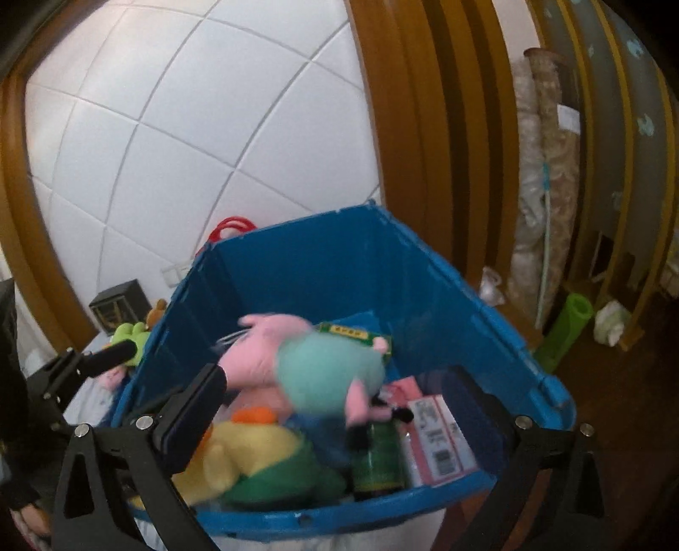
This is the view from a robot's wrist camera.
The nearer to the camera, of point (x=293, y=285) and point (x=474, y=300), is point (x=474, y=300).
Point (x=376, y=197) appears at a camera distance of 31.4 inches.
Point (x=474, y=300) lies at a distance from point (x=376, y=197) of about 25.3 inches.
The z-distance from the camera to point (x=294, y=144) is 26.8 inches.
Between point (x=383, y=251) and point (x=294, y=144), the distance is 17.7 inches.
